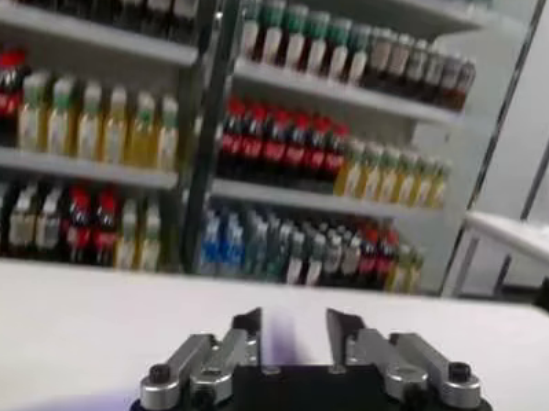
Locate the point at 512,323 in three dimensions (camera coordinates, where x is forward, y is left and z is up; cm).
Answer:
(69.6, -36.6, -18.2)

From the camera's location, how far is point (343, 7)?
1.629m

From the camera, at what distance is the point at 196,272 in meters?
1.426

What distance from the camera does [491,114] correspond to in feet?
5.054

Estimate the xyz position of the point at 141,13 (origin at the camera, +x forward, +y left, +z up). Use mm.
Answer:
(1219, 359, 517)

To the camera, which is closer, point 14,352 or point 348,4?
point 14,352

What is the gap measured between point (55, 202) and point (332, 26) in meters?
0.972

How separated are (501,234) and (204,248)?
91.3 cm

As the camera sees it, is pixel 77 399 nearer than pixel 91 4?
Yes

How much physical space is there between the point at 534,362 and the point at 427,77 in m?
1.143

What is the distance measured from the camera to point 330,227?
5.605ft

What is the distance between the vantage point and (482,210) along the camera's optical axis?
2.560m

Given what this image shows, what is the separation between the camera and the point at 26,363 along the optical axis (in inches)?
14.68

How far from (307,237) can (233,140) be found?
442 mm

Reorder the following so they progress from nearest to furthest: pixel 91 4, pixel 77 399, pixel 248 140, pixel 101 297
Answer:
pixel 77 399 < pixel 101 297 < pixel 91 4 < pixel 248 140

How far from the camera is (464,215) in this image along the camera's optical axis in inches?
60.04

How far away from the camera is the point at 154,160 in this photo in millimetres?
1318

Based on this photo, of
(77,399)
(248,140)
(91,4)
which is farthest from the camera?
(248,140)

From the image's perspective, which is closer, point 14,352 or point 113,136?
point 14,352

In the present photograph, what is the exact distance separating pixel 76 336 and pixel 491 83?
1.550 m

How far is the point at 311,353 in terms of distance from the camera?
0.490m

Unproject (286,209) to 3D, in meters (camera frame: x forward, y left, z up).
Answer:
(1.727, -0.046, -0.016)

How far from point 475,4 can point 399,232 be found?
2.811ft
